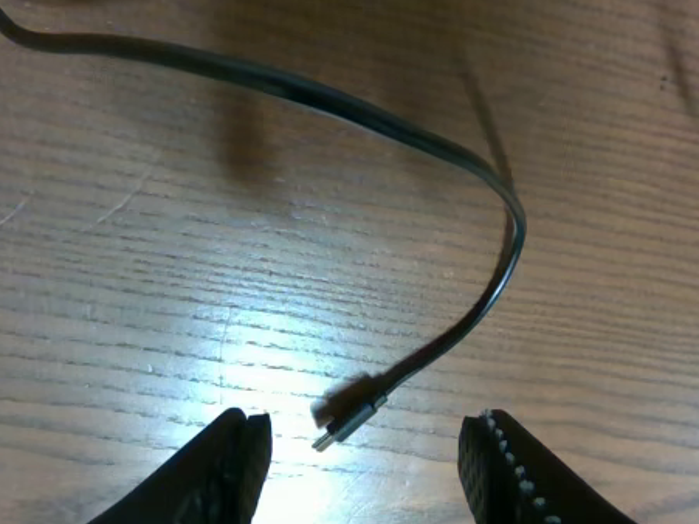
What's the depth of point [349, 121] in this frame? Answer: approx. 0.138 m
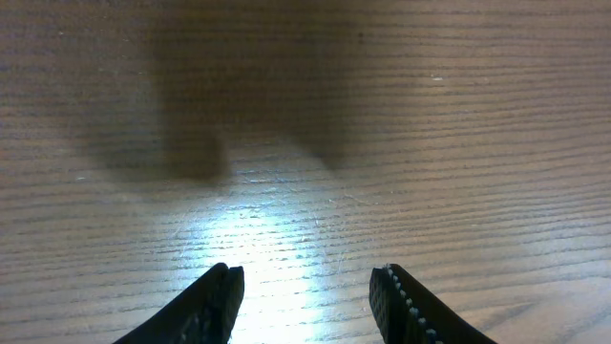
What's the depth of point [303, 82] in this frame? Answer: approx. 0.120 m
